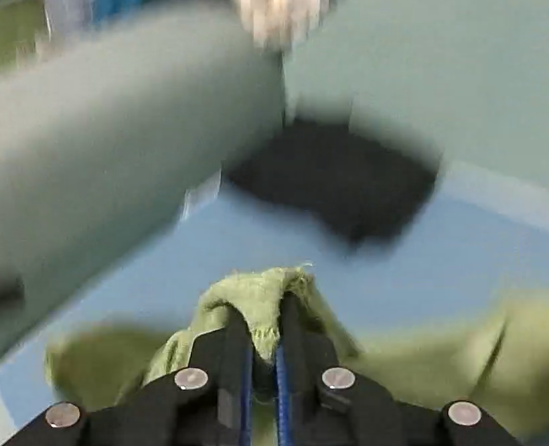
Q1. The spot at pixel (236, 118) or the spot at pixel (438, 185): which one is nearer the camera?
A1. The spot at pixel (438, 185).

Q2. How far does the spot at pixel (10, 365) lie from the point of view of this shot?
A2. Approx. 34.9 cm.

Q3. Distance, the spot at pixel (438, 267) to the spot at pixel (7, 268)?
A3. Approx. 47.3 cm.

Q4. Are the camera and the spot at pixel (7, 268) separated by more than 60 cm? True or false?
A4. False.

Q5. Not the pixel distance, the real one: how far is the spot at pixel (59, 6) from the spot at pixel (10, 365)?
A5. Approx. 74.6 cm.

